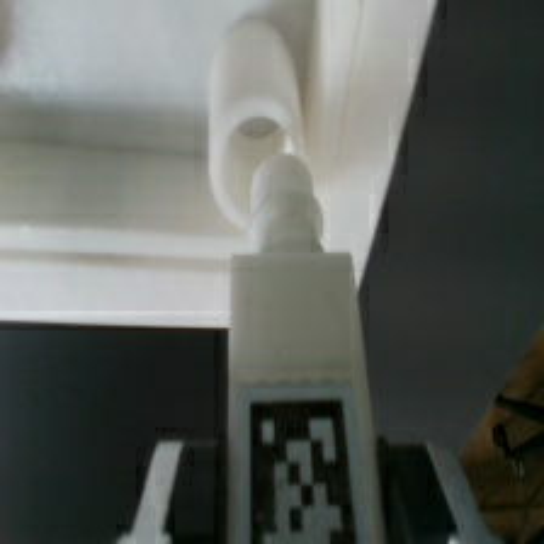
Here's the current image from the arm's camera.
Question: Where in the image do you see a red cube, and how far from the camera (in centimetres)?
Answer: I can't tell, because I don't see any red cube.

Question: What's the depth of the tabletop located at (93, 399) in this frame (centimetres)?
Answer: 22 centimetres

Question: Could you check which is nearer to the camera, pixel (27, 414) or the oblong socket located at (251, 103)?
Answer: the oblong socket located at (251, 103)

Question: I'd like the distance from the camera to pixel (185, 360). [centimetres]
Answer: 22 centimetres

